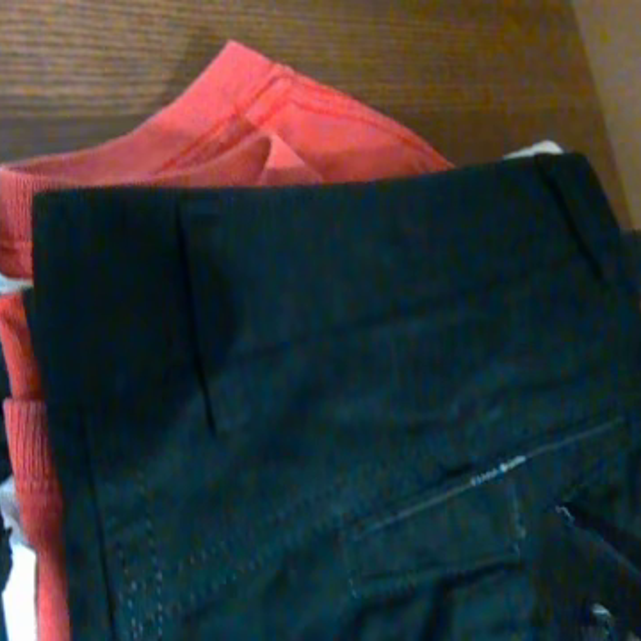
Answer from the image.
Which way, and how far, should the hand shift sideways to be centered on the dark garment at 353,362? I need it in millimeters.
right 23 mm
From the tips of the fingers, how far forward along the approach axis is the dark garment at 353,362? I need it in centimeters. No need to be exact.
7 cm
